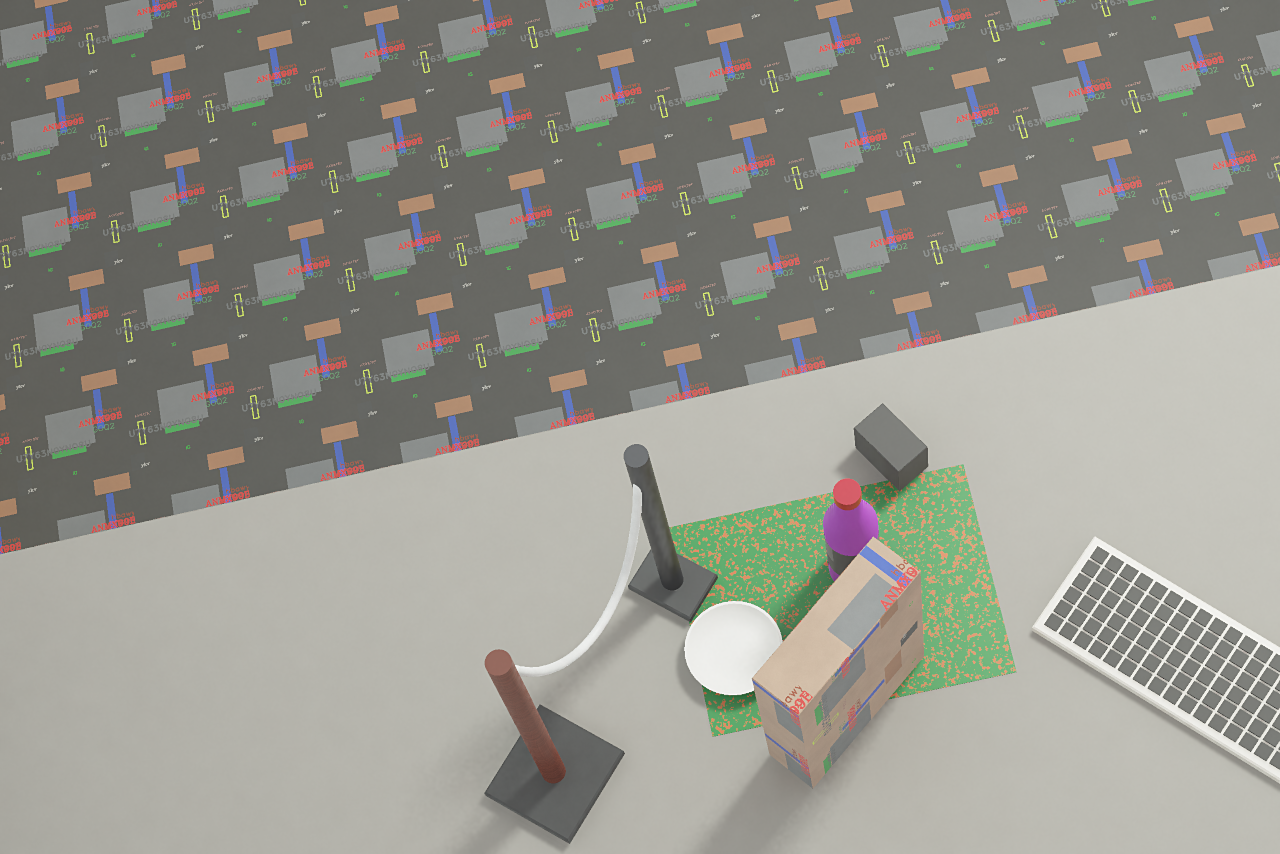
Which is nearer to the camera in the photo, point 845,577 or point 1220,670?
point 845,577

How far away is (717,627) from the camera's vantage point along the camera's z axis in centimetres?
306.3

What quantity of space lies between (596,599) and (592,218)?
48.78 inches

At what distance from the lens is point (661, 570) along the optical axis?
3.020 meters

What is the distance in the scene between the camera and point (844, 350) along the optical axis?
408.7 cm

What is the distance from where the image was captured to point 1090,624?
3005 mm

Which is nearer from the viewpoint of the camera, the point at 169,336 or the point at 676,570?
the point at 676,570

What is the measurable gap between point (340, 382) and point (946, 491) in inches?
52.75

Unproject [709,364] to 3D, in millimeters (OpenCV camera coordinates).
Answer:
(105, -95, 4103)

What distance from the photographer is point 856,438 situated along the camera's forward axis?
122.14 inches

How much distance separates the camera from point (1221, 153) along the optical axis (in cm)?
414.7

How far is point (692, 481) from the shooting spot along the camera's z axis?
3.143 m

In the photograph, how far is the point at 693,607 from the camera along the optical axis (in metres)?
3.065

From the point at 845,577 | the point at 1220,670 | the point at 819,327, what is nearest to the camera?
the point at 845,577

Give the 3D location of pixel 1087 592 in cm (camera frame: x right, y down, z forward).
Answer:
(49.9, 18.5, 302.0)

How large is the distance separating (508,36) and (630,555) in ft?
5.540

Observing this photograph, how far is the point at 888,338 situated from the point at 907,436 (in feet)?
3.382

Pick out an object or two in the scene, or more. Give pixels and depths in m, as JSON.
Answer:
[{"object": "bottle", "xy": [847, 526], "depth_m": 2.915}, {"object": "bowl", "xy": [730, 646], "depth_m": 3.054}]
